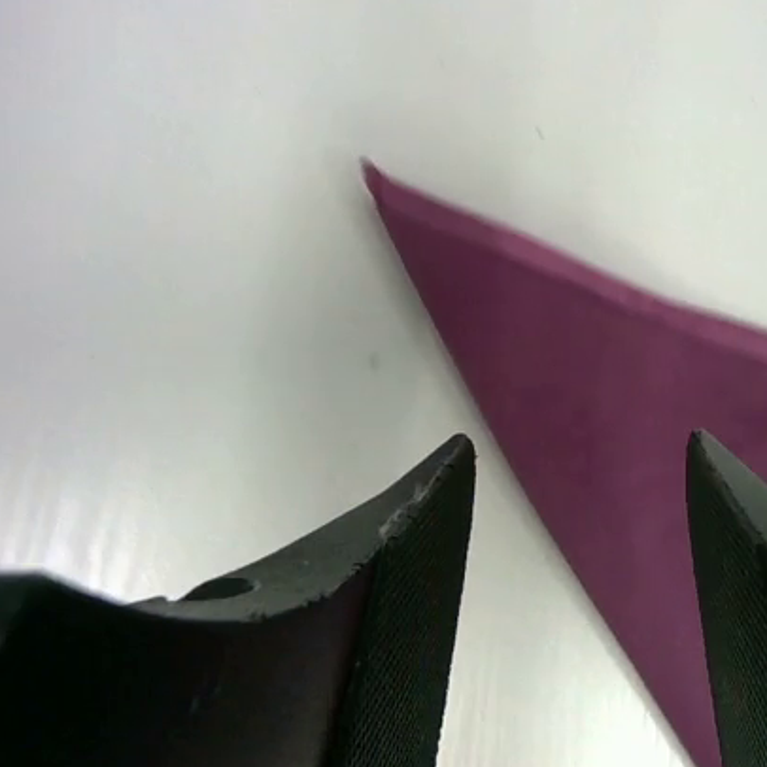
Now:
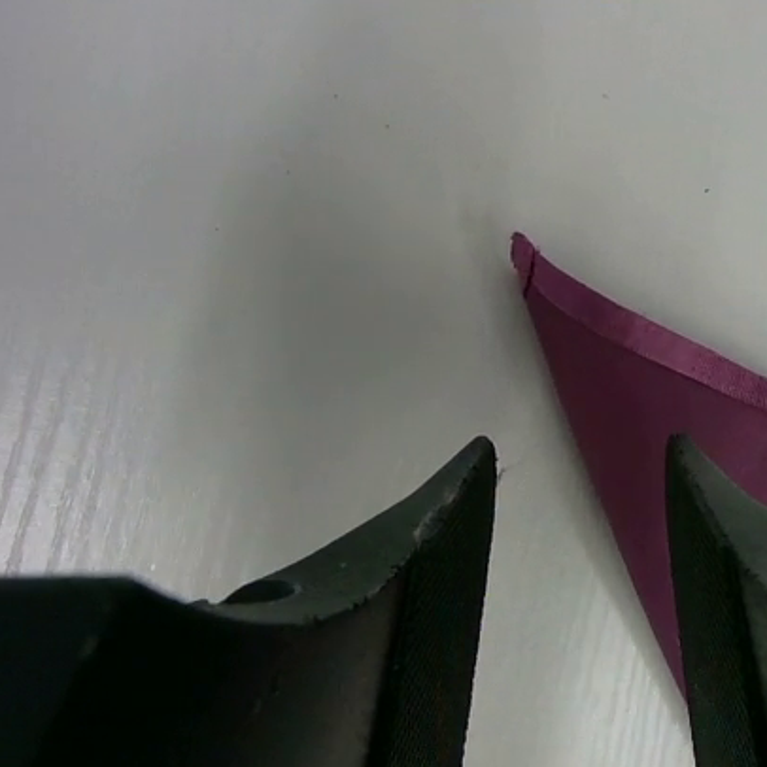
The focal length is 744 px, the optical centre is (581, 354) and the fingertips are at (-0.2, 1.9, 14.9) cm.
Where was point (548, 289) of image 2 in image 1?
[401, 204]
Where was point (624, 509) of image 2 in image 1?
[505, 409]
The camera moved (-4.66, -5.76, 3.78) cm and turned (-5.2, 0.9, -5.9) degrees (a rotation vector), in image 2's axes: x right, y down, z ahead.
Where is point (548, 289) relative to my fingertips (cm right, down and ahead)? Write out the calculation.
In image 1: (401, 204)
Lens distortion: small
Corrected for the turn = (401, 204) rotated by (5.2, -0.9, 5.9) degrees = (404, 113)
Disparity in y = 113 - 289 = -176 px
Pixels from centre = 113 - 354 = -241 px
Depth = (focal length × move down - pixels from centre × move ahead) / disparity = (744 × (-5.76) - (-241) × 3.78) / (-176) = (-4285.44 - (-910.98)) / (-176) = -3374.46 / (-176) = 19.2 cm
Right of the camera = (x - centre x) × depth / focal length = (548 - 581) × 19.2 / 744 = -0.9 cm
Down from the camera = (y - centre y) × depth / focal length = (289 - 354) × 19.2 / 744 = -1.7 cm
From the fingertips = (right, down, depth) - fingertips = (-0.9, -1.7, 19.2) - (-0.2, 1.9, 14.9) = (-0.7, -3.6, 4.3) cm
Is that point where the fingertips would close? no
